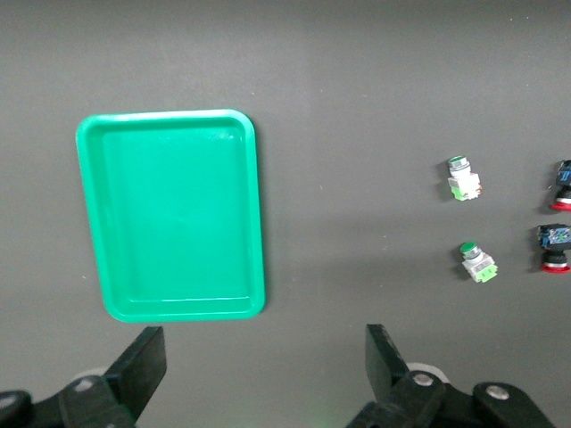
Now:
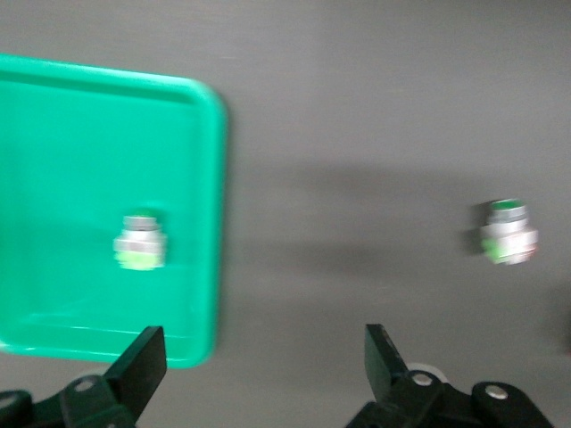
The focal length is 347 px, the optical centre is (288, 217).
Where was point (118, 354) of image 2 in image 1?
[199, 314]
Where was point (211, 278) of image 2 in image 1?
[259, 243]
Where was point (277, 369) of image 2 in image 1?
[316, 316]
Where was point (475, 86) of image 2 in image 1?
[416, 85]
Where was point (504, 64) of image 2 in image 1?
[431, 68]
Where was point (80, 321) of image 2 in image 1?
[169, 296]
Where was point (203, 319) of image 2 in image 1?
[258, 276]
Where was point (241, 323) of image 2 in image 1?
[284, 280]
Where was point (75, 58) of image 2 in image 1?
[158, 111]
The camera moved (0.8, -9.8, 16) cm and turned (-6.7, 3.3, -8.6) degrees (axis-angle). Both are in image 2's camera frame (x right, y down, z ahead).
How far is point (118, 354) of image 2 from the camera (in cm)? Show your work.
Same point in image 1: (199, 314)
Lens distortion: small
With the camera's turn undone = (199, 314) rotated by (6.7, -3.3, 8.6) degrees = (169, 257)
Parallax in y = 257 − 354 = -97 px
Pixels from centre = 257 − 217 = 40 px
Depth = (focal length × move down − pixels from centre × move ahead) / parallax = (347 × (-9.8) − 40 × 16) / (-97) = (-3400.6 − 640) / (-97) = -4040.6 / (-97) = 41.7 cm
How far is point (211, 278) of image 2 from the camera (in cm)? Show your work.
Same point in image 1: (259, 243)
Lens distortion: small
With the camera's turn undone = (259, 243) rotated by (6.7, -3.3, 8.6) degrees = (238, 196)
Parallax in y = 196 − 278 = -82 px
Pixels from centre = 196 − 217 = -21 px
Depth = (focal length × move down − pixels from centre × move ahead) / parallax = (347 × (-9.8) − (-21) × 16) / (-82) = (-3400.6 − (-336)) / (-82) = -3064.6 / (-82) = 37.4 cm
